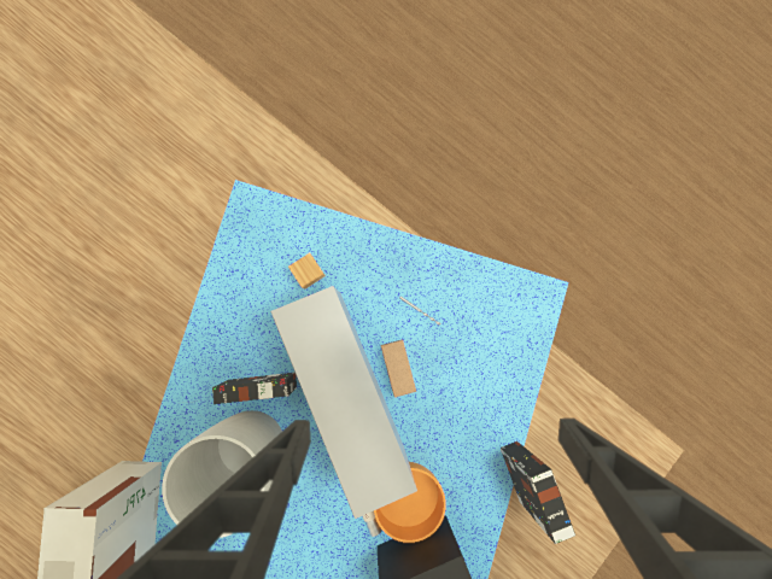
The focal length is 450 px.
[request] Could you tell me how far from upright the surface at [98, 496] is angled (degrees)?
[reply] Approximately 0 deg
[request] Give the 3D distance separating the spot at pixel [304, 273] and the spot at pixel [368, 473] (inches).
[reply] Approximately 8.3 inches
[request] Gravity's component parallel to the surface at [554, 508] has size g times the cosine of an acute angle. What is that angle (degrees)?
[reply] Approximately 90 deg
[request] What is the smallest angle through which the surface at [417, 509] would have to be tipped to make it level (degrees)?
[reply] Approximately 0 deg
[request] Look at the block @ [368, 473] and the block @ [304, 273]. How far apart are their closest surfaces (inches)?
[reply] Approximately 0.7 inches
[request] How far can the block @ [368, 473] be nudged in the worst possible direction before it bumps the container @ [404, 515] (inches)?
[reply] Approximately 0.4 inches
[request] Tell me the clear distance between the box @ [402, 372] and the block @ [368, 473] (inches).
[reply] Approximately 0.4 inches
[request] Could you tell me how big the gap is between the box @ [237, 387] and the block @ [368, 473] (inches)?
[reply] Approximately 0.9 inches
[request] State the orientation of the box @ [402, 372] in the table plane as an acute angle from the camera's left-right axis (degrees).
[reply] Approximately 75 deg
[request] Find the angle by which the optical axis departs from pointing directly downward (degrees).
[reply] Approximately 4 deg
